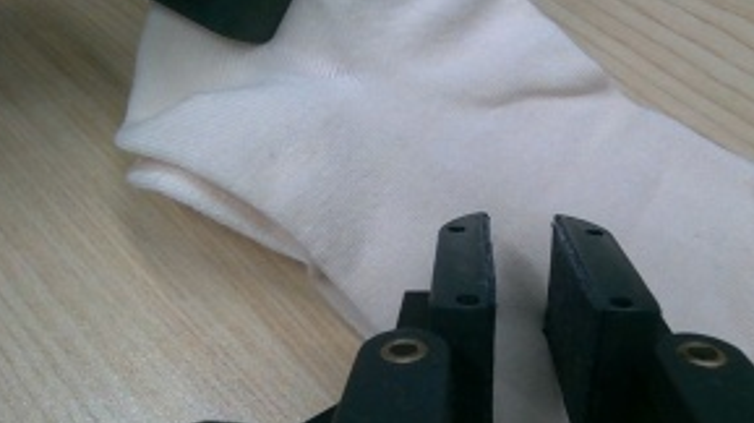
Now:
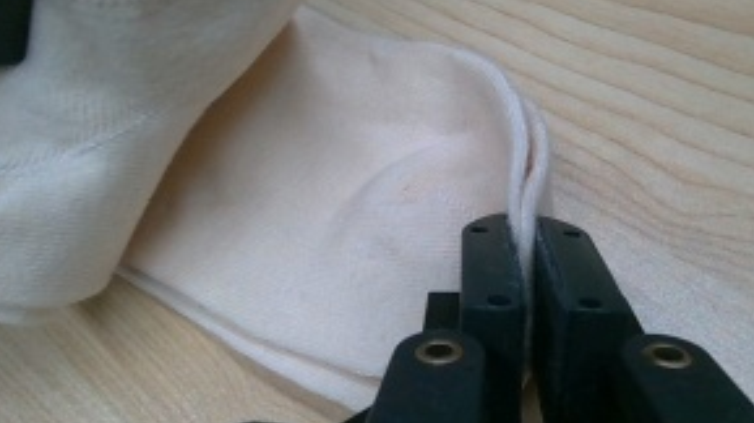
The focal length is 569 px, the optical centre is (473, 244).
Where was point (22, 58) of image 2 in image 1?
moved
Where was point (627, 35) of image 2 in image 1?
out of view
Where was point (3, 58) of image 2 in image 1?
moved
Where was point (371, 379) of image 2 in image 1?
hidden
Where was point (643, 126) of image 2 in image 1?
out of view
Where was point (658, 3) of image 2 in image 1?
out of view
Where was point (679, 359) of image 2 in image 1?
on the gripper
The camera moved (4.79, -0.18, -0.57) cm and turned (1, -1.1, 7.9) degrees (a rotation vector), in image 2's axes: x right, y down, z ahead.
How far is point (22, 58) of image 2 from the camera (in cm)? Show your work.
In image 1: it moved, so can't triangulate
Depth ≈ 8.6 cm
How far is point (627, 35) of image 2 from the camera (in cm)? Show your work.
In image 1: out of view, so can't triangulate
Depth ≈ 15.2 cm
